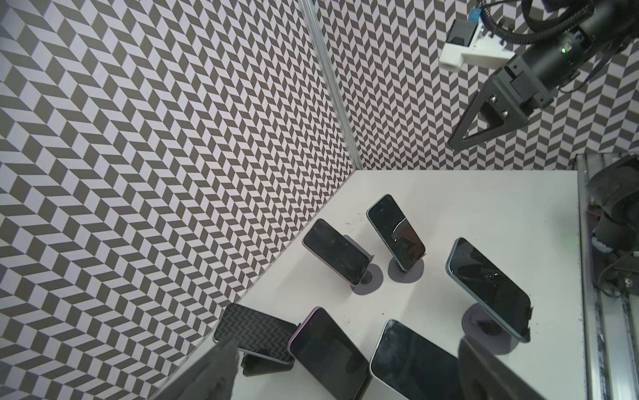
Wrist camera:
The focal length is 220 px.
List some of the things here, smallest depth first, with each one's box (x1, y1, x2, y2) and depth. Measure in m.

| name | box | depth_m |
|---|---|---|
| black smartphone | [370, 320, 464, 400] | 0.280 |
| black smartphone | [288, 307, 371, 400] | 0.332 |
| black smartphone | [446, 238, 532, 342] | 0.335 |
| gray phone stand | [461, 303, 520, 355] | 0.395 |
| black smartphone | [213, 303, 297, 364] | 0.418 |
| black smartphone | [367, 194, 425, 272] | 0.465 |
| black smartphone | [241, 354, 294, 376] | 0.473 |
| black smartphone | [303, 219, 370, 286] | 0.477 |
| gray phone stand | [388, 257, 424, 283] | 0.533 |
| gray phone stand | [344, 235, 383, 295] | 0.541 |

